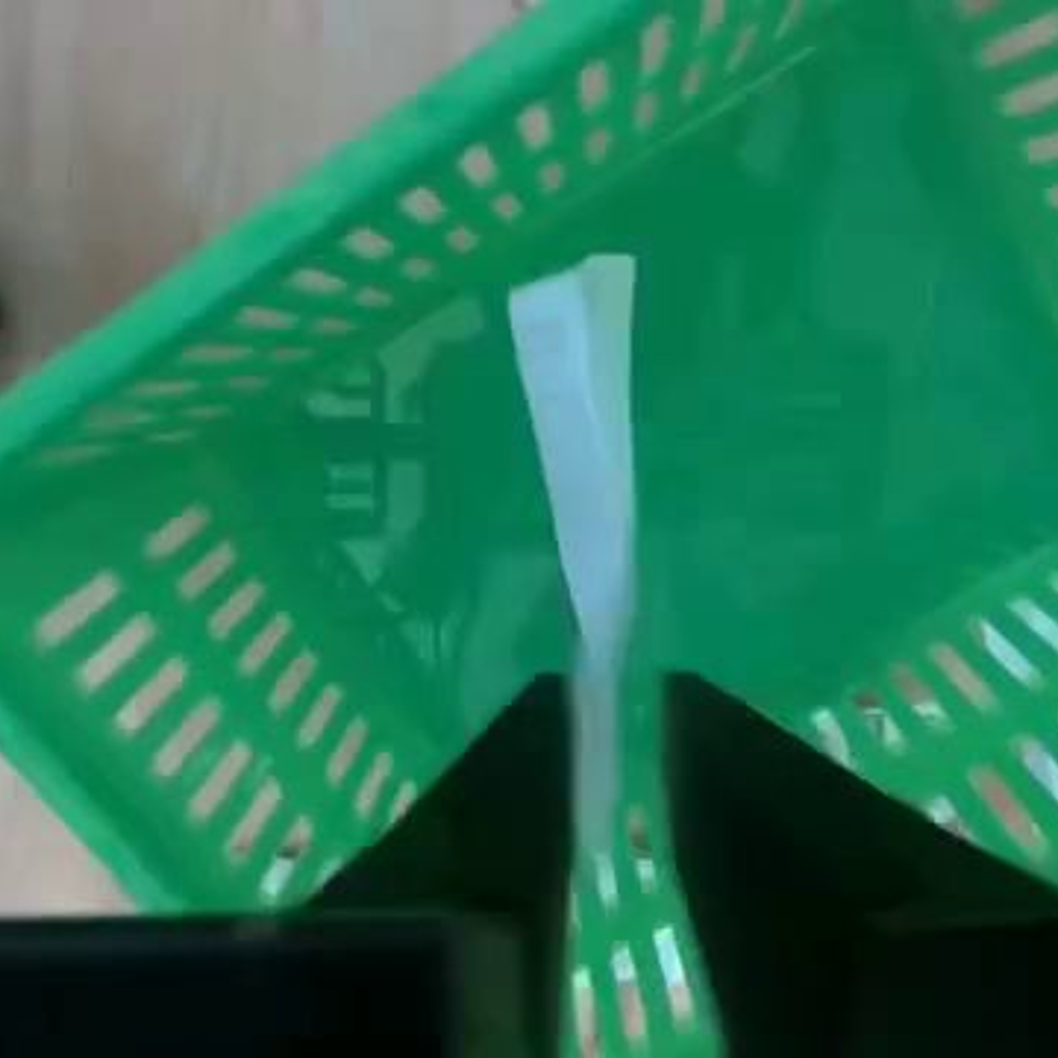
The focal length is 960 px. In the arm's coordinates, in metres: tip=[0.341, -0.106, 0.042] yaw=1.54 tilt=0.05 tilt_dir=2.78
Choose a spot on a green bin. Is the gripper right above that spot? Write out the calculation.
Green bin: at (806, 386)
Spot straight below the gripper: (580, 582)
Error right in the image: about 0.033 m
Error up in the image: about 0.031 m
Image right, in the arm's axes = (cos(yaw), sin(yaw)) = (cos(1.54), sin(1.54)) = (0.031, 1.000)
Image up, in the arm's axes = (-sin(yaw), cos(yaw)) = (-1.000, 0.031)
Move = error right * image right + error up * image up = 0.033 * (0.031, 1.000) + 0.031 * (-1.000, 0.031) = (-0.030, 0.034) m
Goal = tip + move = (0.341, -0.106) + (-0.030, 0.034) = (0.311, -0.072) m
Length of the move = sqrt((-0.030)^2 + 0.034^2) = 0.045 m
Lined up (within 0.02 m)? 0.045 >= 0.02, so no
